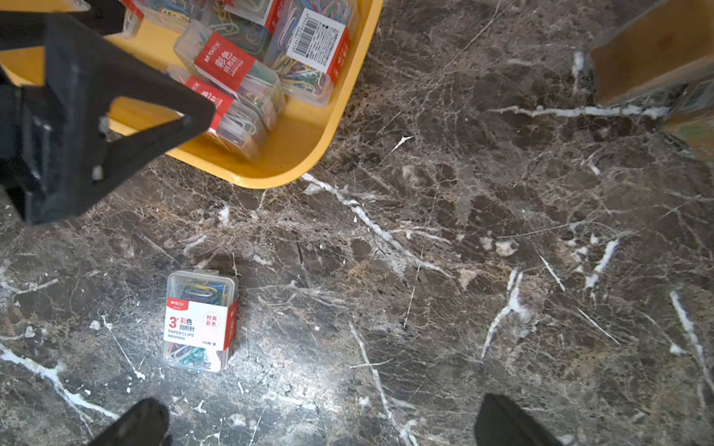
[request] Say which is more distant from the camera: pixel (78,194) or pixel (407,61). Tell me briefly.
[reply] It would be pixel (407,61).
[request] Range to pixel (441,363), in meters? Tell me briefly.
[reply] Close to 0.271m.
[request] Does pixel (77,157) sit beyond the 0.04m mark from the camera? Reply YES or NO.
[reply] YES
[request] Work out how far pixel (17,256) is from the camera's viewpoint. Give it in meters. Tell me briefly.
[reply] Depth: 0.256m.
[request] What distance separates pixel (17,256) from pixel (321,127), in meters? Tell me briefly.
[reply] Just about 0.285m.
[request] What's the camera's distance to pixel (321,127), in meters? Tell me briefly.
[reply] It's about 0.253m away.
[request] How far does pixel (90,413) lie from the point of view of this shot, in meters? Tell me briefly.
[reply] Its depth is about 0.266m.
